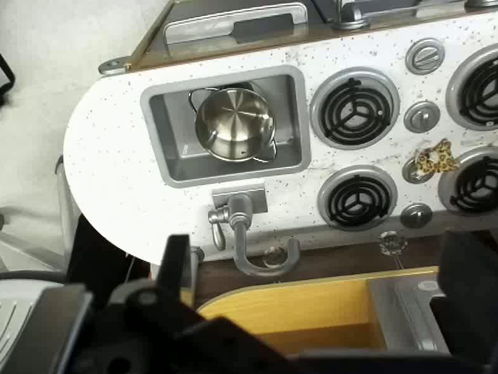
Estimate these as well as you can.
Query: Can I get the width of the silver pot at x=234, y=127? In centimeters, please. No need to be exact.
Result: 13 cm
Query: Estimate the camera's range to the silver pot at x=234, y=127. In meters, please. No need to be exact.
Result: 0.75 m
